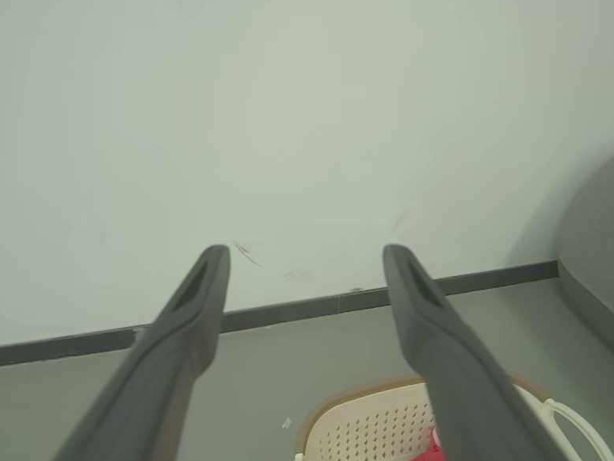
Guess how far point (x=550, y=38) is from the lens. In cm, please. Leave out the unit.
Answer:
49.5
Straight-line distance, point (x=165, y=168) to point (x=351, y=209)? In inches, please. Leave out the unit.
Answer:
11.1
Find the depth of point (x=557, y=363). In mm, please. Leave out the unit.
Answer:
638
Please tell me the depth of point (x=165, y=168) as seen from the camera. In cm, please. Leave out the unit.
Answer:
52.9
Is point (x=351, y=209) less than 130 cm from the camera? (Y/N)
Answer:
Y
